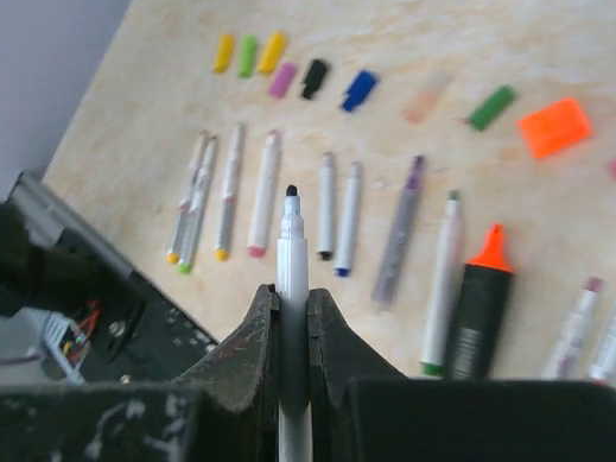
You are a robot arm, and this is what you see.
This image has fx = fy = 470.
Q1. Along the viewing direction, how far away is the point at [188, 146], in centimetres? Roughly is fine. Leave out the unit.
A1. 47

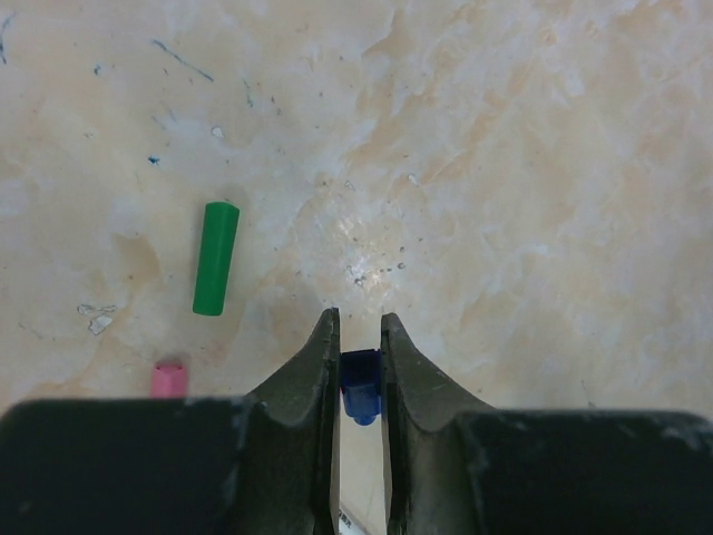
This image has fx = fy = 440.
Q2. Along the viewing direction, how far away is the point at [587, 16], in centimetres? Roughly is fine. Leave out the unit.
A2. 22

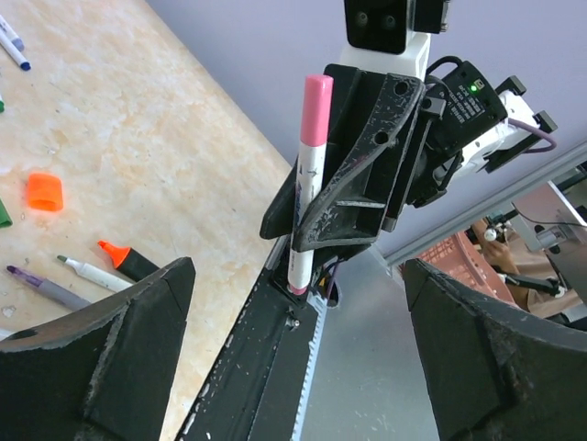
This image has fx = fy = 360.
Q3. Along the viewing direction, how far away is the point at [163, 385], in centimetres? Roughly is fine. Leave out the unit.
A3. 12

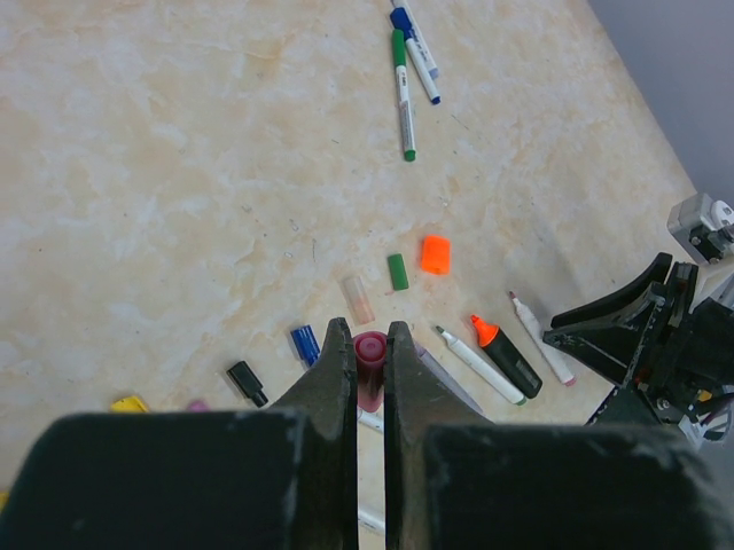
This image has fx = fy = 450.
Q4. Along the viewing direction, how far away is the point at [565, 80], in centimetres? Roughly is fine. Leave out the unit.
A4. 58

